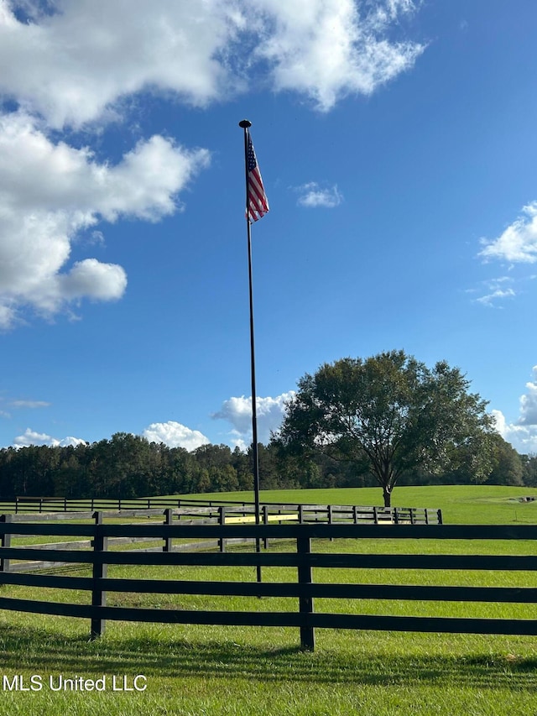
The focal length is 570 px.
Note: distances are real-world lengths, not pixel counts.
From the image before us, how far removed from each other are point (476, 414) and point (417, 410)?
519 centimetres

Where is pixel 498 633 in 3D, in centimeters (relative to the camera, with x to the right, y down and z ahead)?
(237, 283, 591)

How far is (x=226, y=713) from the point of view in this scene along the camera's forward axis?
468 cm

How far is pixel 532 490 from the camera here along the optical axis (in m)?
78.3

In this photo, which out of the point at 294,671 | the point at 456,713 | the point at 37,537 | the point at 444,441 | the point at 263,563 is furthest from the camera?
the point at 444,441

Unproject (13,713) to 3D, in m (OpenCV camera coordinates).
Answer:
(-2.09, 2.91, 4.70)

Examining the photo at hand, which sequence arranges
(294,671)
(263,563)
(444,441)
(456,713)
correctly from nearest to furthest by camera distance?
(456,713)
(294,671)
(263,563)
(444,441)

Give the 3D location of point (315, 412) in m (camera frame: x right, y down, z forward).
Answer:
(3.65, 4.20, 44.25)

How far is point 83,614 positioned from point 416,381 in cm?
4050

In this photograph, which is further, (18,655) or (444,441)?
(444,441)

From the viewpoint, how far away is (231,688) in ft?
17.5

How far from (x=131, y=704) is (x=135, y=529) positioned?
2.73 m

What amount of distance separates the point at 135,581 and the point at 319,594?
2296mm

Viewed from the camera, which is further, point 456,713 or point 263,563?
point 263,563

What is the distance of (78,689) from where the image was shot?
5.39 m

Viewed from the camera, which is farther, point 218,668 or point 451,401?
point 451,401

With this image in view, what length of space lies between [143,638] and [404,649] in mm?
3156

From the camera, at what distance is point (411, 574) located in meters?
14.2

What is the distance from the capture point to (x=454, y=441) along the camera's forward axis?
4275cm

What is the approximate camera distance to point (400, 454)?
43688 mm

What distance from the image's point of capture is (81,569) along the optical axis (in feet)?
49.0

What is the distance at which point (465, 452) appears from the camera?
1697 inches

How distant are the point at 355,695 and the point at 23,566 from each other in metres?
9.55
